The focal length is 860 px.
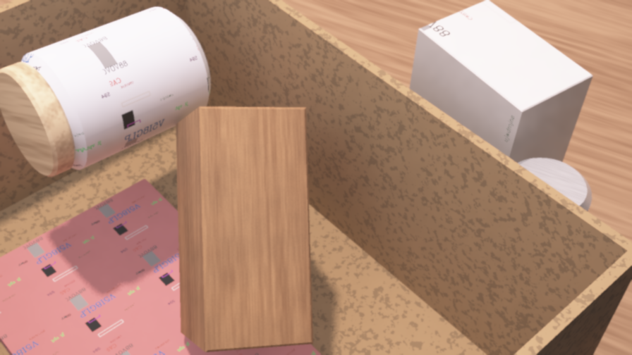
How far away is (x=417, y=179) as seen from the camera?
55.3 cm

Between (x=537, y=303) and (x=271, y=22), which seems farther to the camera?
(x=271, y=22)

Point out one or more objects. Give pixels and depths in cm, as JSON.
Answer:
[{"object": "block", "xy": [244, 227], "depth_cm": 49.0}, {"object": "jar", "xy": [104, 90], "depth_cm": 51.8}]

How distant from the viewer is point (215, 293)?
1.585 feet

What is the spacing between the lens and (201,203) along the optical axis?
486mm

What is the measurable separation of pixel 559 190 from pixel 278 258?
0.176m

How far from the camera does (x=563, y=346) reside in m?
0.434

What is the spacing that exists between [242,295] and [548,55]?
25.7 cm

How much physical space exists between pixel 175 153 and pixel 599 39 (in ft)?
1.430

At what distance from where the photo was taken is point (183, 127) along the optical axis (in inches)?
21.36

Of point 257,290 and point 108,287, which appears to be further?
point 108,287

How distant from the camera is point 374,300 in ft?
2.029

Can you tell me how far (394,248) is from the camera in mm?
615

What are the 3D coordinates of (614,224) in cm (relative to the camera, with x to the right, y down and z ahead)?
(23.7, 3.7, 68.2)

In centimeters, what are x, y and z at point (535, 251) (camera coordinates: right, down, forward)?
(12.7, 4.3, 49.9)

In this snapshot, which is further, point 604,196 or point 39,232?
point 604,196

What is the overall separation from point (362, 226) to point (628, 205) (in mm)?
228

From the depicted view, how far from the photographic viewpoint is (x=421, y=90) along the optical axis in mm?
610
